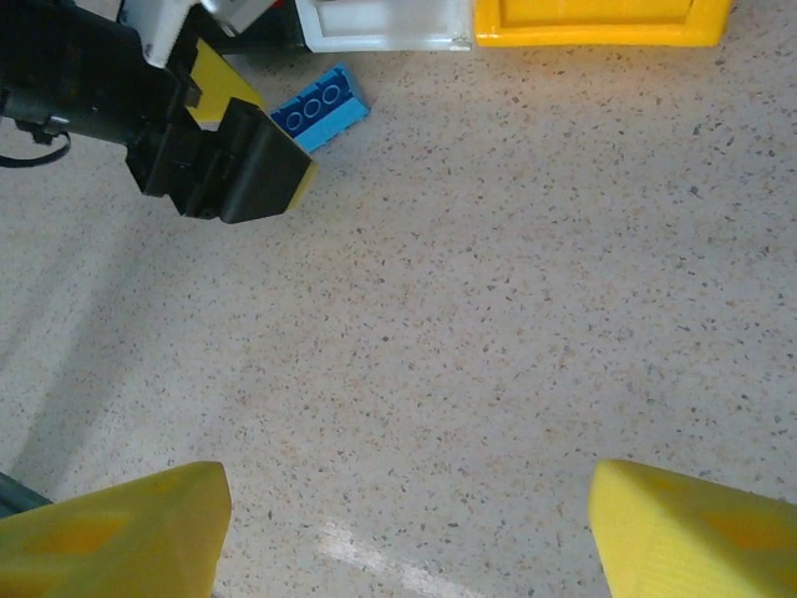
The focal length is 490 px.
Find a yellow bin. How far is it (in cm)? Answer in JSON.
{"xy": [502, 21], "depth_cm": 25.8}
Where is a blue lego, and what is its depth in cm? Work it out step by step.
Location: (330, 105)
Endpoints: (306, 88), (339, 133)
Size in pixels = √((339 - 306)² + (133 - 88)²) = 56 px
Actual size ≈ 3.9 cm
Depth = focal length · actual size / size in pixels = 490 · 3.9 / 56 = 34.1 cm
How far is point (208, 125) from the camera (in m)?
0.36
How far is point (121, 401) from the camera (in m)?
0.39
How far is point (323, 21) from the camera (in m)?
0.31
